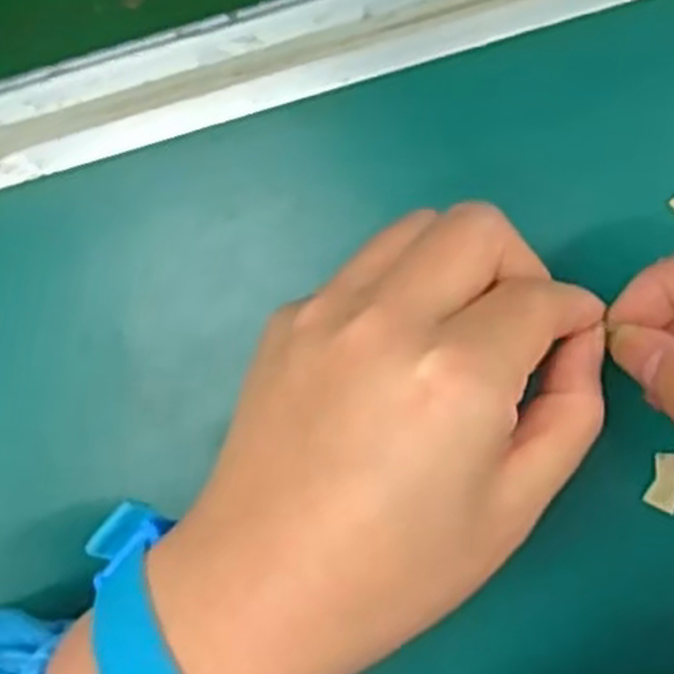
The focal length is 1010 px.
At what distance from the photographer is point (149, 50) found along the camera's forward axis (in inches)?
15.16

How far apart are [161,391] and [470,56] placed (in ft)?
0.571

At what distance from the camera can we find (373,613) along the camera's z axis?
0.253 meters

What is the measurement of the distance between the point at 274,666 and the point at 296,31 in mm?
228

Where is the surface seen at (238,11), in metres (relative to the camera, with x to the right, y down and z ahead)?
(-0.039, -0.129, 0.384)

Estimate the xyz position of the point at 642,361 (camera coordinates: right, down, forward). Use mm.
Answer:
(87, 6, 293)

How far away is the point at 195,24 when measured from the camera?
0.385 metres

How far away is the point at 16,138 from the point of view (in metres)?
0.387

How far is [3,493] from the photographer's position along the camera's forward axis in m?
0.399

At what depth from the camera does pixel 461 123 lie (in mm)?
373

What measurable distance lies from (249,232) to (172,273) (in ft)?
0.111

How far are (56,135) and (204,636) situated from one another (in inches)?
8.29

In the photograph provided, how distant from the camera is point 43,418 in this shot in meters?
0.398

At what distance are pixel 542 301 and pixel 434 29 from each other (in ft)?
0.497

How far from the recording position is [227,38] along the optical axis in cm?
38.0

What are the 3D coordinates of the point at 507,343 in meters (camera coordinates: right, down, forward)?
(0.042, 0.001, 0.251)

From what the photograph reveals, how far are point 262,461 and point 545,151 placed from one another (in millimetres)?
176

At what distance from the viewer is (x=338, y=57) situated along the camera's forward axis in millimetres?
376
